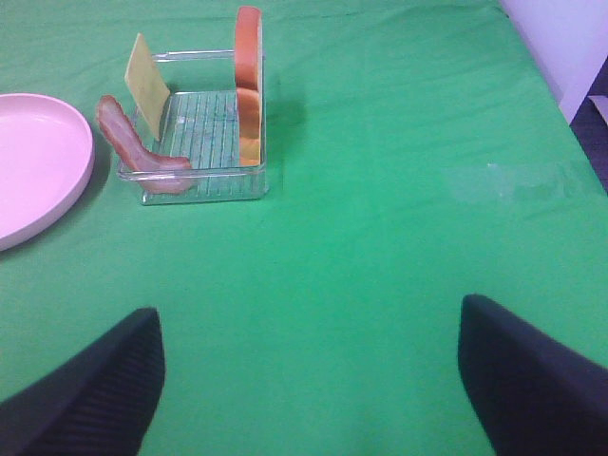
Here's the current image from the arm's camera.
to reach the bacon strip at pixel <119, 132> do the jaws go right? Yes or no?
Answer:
no
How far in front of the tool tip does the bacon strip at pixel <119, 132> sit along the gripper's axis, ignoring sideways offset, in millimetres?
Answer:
325 millimetres
